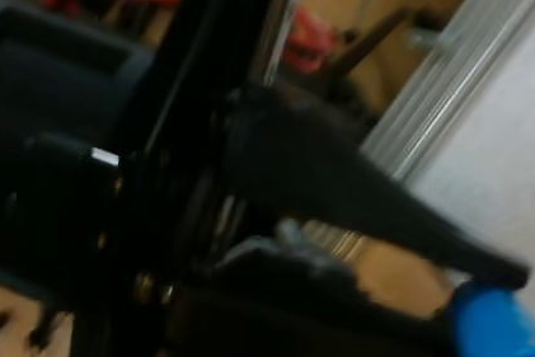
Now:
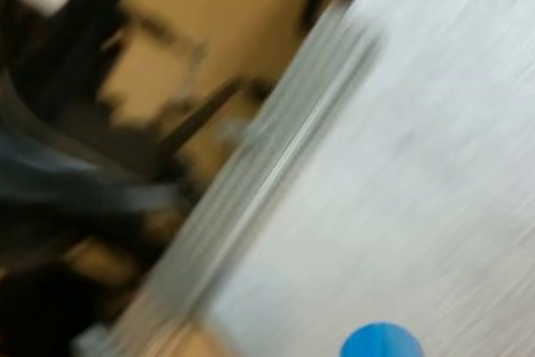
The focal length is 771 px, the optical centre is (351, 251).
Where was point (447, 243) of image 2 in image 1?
out of view
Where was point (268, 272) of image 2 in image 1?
[451, 181]
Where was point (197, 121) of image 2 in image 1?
[361, 51]
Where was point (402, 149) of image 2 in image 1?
out of view
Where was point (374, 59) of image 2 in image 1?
out of view
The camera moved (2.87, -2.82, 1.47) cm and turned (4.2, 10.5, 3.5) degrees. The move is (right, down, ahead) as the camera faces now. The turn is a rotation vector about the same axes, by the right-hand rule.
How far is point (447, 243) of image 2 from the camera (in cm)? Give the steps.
In image 1: out of view, so can't triangulate
Depth ≈ 48.2 cm
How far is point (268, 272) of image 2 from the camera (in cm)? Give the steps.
In image 1: (451, 181)
Lens distortion: small
Corrected for the turn = (451, 181) rotated by (-4.2, -10.5, -3.5) degrees = (306, 236)
Shift in x = 306 − 268 = 38 px
Pixels from centre = 306 − 351 = -45 px
Depth = (focal length × move right − pixels from centre × move ahead) ÷ shift = (771 × 2.87 − (-45) × 1.47) ÷ 38 = (2212.77 − (-66.15)) ÷ 38 = 2278.92 ÷ 38 = 60.0 cm
